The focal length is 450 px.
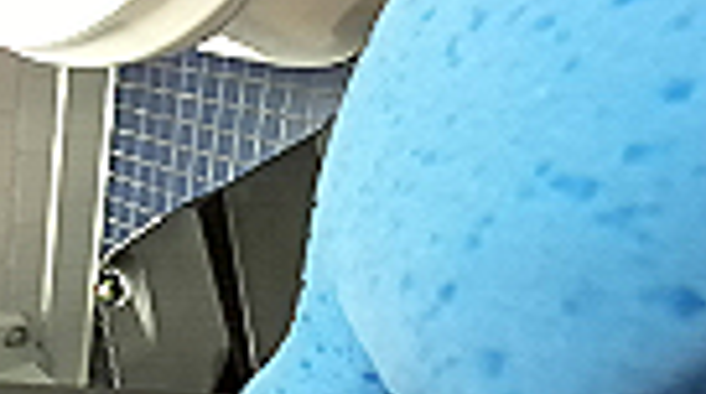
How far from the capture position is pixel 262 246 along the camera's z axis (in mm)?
558

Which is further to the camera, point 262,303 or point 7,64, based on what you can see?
point 7,64

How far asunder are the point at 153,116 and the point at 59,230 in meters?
0.345

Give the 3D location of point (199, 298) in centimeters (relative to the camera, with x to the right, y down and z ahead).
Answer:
(-18.6, 12.4, 55.9)

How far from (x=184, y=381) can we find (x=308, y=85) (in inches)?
19.27

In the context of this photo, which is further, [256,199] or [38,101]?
[38,101]

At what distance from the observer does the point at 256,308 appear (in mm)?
553

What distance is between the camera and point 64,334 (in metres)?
1.056

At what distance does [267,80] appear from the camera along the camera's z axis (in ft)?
2.686

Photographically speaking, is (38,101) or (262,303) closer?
(262,303)

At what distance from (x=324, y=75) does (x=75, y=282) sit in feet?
2.563

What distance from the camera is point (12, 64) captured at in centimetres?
90.0

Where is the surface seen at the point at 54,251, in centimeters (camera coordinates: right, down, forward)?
(-66.2, 12.1, 102.3)

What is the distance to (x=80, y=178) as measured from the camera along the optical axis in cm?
104.2

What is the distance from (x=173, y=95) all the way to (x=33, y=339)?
64.4cm

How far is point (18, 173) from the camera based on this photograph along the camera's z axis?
0.955m

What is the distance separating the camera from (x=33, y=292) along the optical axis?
1.031m
